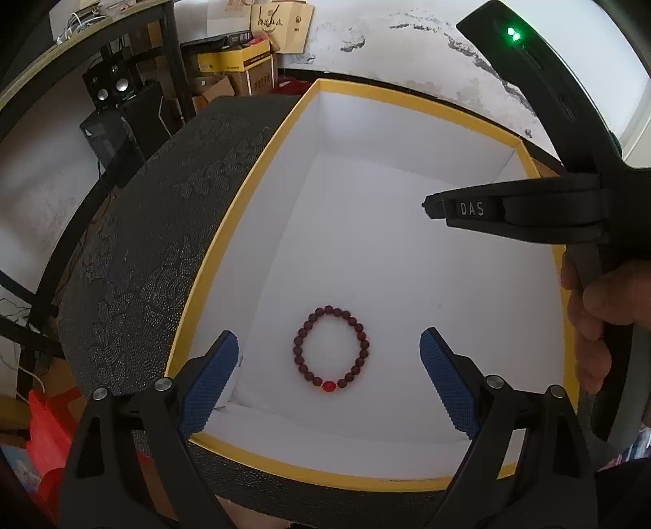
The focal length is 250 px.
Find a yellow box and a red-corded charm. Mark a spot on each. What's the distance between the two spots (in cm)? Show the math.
Yellow box: at (243, 59), depth ≈ 77.6 cm
Red-corded charm: at (328, 386), depth ≈ 18.2 cm
Offset across the image ≈ 105.8 cm
Depth offset = 77.6 - 18.2 = 59.4 cm
Total distance = √(offset across the image² + depth offset²) = √(105.8² + 59.4²) = 121.3 cm
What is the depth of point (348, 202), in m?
0.269
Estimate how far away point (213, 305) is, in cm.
12.9
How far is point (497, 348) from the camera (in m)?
0.201
